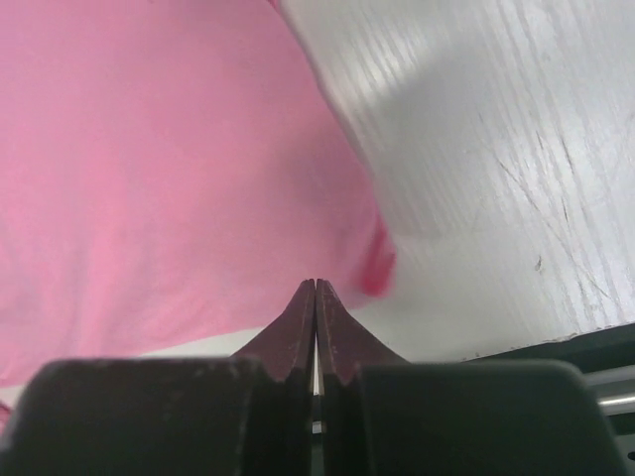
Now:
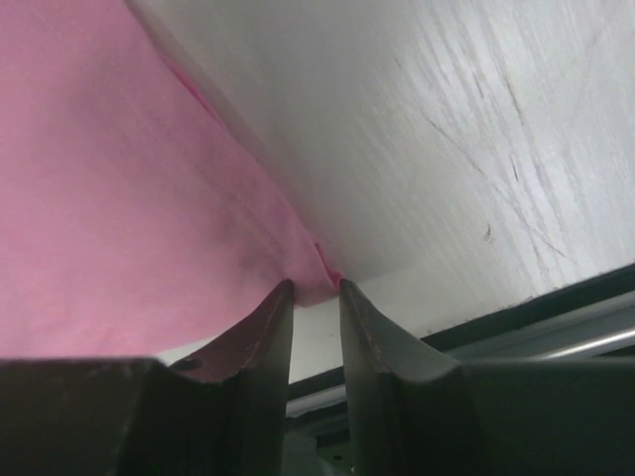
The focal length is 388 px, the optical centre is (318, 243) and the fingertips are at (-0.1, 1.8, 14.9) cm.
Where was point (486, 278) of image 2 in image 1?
[534, 307]
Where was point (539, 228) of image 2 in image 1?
[584, 266]
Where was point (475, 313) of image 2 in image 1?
[521, 343]
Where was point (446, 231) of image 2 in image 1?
[502, 256]
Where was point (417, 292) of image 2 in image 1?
[468, 310]
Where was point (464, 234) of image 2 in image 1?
[517, 261]
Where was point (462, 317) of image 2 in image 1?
[508, 345]
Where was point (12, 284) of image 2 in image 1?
[149, 247]
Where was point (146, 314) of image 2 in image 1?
[239, 292]
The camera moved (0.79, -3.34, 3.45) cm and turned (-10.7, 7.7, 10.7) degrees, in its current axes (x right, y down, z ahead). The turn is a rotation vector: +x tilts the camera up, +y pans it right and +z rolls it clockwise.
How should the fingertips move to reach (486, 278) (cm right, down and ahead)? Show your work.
Match in image 1: (534, 307)
Lens distortion: small
Without the rotation = (534, 307) rotated by (10.7, -7.7, -10.7) degrees = (470, 199)
Shift in y = 199 - 278 = -79 px
Pixels from centre = 199 - 243 = -44 px
Depth = (focal length * move down - pixels from centre * move ahead) / shift = (388 * (-3.34) - (-44) * 3.45) / (-79) = (-1295.92 - (-151.8)) / (-79) = -1144.12 / (-79) = 14.5 cm
Right of the camera = (x - centre x) * depth / focal length = (486 - 318) * 14.5 / 388 = 6.3 cm
Down from the camera = (y - centre y) * depth / focal length = (278 - 243) * 14.5 / 388 = 1.3 cm
From the fingertips = (right, down, depth) - fingertips = (6.3, 1.3, 14.5) - (-0.1, 1.8, 14.9) = (6.4, -0.5, -0.4) cm
If I closed now, would that point be between the fingertips? no
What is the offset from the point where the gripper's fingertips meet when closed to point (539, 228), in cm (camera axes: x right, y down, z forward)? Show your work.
Match in image 1: (584, 266)
Lens distortion: small
Without the rotation = (584, 266) rotated by (10.7, -7.7, -10.7) degrees = (510, 152)
Shift in y = 152 - 228 = -76 px
Pixels from centre = 152 - 243 = -91 px
Depth = (focal length * move down - pixels from centre * move ahead) / shift = (388 * (-3.34) - (-91) * 3.45) / (-76) = (-1295.92 - (-313.95)) / (-76) = -981.97 / (-76) = 12.9 cm
Right of the camera = (x - centre x) * depth / focal length = (539 - 318) * 12.9 / 388 = 7.3 cm
Down from the camera = (y - centre y) * depth / focal length = (228 - 243) * 12.9 / 388 = -0.5 cm
From the fingertips = (right, down, depth) - fingertips = (7.3, -0.5, 12.9) - (-0.1, 1.8, 14.9) = (7.4, -2.3, -2.0) cm
If I closed now, would that point be between the fingertips? no
